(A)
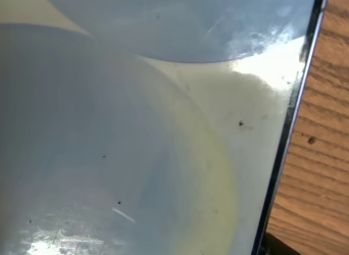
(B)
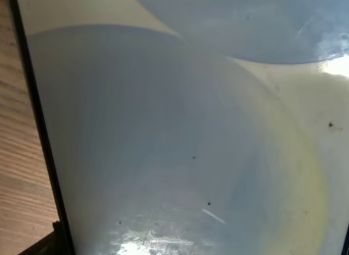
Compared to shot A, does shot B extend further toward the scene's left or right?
left

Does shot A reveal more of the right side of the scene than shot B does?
yes

